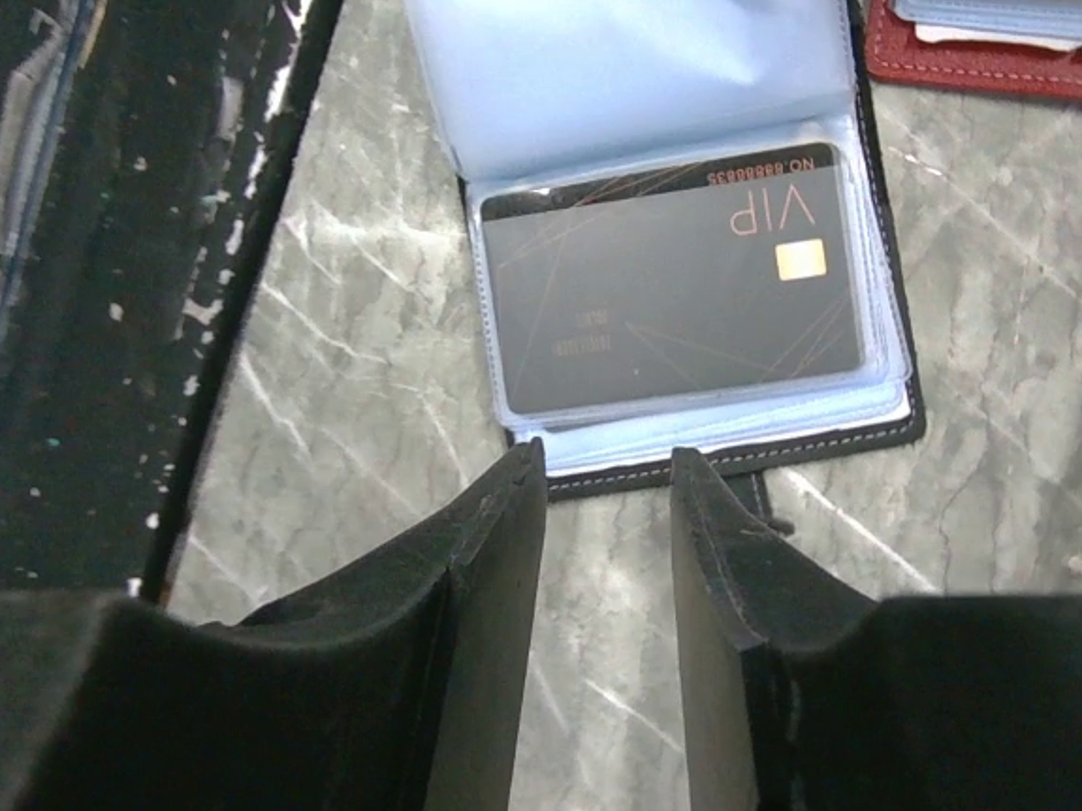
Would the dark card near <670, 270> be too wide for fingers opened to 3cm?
Yes
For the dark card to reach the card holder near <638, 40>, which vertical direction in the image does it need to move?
Up
